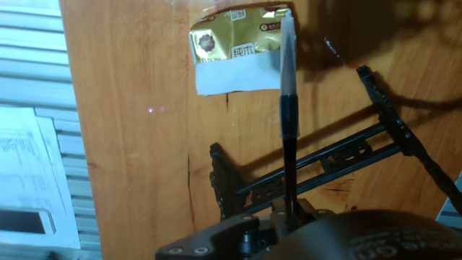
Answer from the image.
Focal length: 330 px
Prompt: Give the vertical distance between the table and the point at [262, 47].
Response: 2.5 inches

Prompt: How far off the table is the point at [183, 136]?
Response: 0.0 inches

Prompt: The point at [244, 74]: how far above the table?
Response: 2.3 inches

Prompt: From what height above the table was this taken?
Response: 17.2 inches

